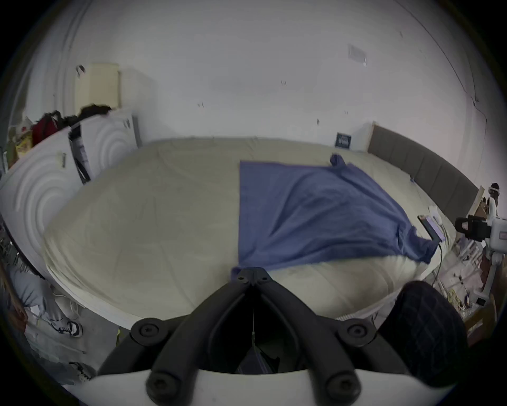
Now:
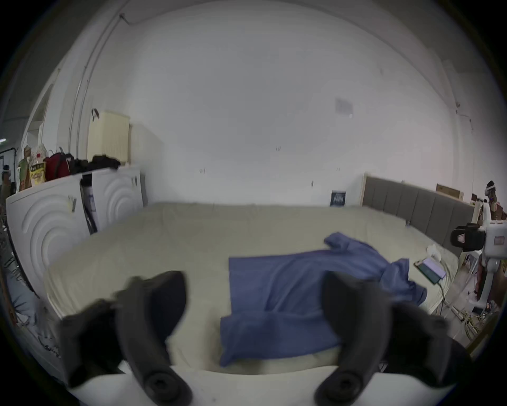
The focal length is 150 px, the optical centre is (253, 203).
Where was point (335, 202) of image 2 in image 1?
[340, 144]
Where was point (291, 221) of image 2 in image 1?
[296, 154]
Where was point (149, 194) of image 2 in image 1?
[143, 134]
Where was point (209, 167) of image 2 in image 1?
[207, 100]
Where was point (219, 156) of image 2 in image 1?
[219, 88]
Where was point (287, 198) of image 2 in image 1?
[291, 134]
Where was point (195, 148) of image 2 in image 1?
[192, 82]
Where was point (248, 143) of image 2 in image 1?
[250, 75]
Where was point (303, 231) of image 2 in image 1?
[309, 163]
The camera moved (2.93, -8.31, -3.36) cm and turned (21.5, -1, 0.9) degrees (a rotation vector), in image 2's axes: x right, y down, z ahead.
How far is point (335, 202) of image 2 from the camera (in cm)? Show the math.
In image 1: (340, 144)
Lens distortion: too large to triangulate
Estimated depth ≈ 138.4 cm
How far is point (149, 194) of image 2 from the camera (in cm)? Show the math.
In image 1: (143, 134)
Lens distortion: too large to triangulate
Estimated depth ≈ 129.3 cm
